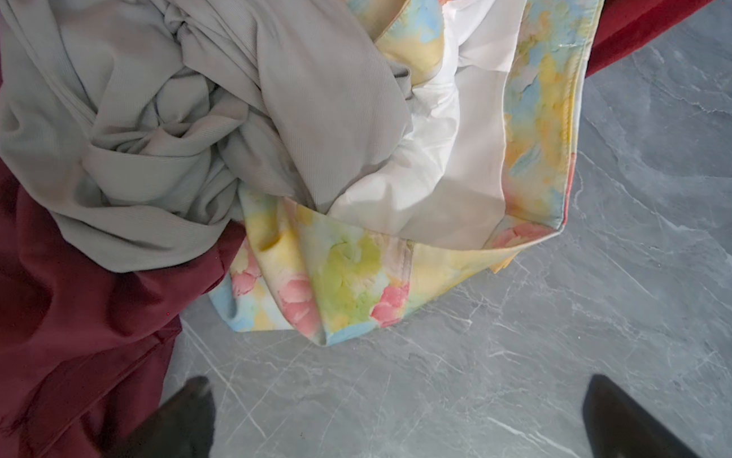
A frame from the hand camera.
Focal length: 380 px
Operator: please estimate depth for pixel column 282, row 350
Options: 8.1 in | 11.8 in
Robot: 11.8 in
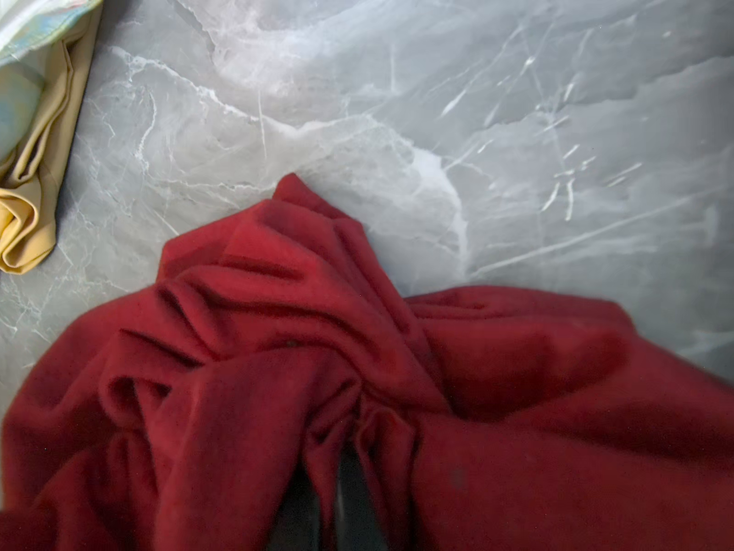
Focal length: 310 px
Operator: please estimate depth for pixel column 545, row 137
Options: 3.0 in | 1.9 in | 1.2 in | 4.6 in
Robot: 4.6 in
